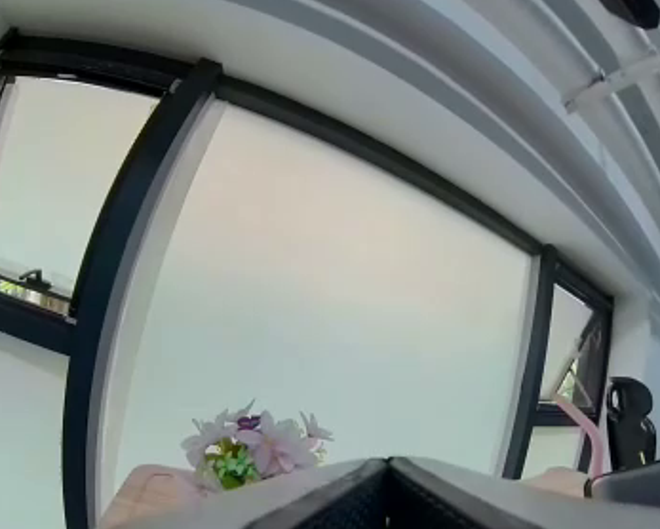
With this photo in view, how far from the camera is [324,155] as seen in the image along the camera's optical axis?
1.03 metres

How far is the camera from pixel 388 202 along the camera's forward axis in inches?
41.90

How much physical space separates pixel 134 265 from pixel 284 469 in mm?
732

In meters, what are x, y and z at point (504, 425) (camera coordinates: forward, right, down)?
(1.043, 0.807, 0.742)

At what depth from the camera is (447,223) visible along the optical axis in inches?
44.63

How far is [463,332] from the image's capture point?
1.06 metres

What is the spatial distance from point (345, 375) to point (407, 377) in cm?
24.4

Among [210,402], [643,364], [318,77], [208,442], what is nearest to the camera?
[208,442]

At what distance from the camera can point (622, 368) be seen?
3.869ft

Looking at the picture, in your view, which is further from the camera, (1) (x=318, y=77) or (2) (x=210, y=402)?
(1) (x=318, y=77)

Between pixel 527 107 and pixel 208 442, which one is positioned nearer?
pixel 208 442

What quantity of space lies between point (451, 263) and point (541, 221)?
480 millimetres

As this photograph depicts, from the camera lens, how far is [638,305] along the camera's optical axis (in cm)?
123.3

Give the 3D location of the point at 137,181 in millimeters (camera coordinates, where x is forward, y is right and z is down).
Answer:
(738, -514, -233)

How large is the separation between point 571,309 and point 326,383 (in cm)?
164.7

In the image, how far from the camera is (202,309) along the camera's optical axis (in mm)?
824

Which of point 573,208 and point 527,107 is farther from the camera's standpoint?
point 573,208

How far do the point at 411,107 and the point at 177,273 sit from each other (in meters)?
0.84

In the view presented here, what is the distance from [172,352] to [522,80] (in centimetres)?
138.5

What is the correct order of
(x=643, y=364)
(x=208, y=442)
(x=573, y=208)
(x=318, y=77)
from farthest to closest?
(x=643, y=364) > (x=573, y=208) > (x=318, y=77) > (x=208, y=442)

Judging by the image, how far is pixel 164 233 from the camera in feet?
2.75

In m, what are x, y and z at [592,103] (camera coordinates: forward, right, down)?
(0.680, 0.816, -0.591)

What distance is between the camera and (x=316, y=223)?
3.181 feet
